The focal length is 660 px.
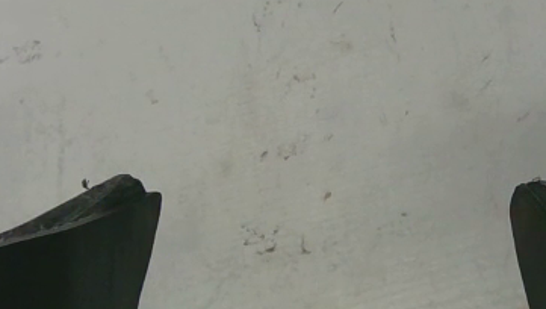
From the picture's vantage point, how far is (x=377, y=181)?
0.340 meters

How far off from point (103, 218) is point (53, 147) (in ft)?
1.088

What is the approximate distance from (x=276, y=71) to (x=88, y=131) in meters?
0.128

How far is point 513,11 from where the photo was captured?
340 millimetres

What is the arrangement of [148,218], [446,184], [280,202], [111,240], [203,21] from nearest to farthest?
[111,240] < [148,218] < [446,184] < [280,202] < [203,21]

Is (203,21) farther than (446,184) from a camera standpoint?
Yes

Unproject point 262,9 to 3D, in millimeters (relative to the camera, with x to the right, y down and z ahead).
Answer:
(-6, -90, 406)

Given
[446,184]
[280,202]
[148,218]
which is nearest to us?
[148,218]

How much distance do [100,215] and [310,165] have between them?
0.800 feet

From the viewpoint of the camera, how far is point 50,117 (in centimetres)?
44.3

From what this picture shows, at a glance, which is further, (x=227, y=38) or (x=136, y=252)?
(x=227, y=38)

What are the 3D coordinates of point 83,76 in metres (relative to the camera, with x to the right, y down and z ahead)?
(-0.123, -0.052, 0.445)

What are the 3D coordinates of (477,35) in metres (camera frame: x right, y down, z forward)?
(0.111, -0.064, 0.344)

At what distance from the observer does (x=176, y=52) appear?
0.421 meters

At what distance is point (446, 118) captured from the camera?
0.336m

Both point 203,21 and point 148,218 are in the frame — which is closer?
point 148,218

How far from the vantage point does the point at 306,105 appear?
0.371m

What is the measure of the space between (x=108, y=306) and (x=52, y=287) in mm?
24

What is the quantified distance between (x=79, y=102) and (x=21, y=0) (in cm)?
11.2

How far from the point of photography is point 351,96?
1.186 feet

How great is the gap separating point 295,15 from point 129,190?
27.7 cm

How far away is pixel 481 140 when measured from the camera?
1.065 feet

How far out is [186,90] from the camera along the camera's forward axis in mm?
408
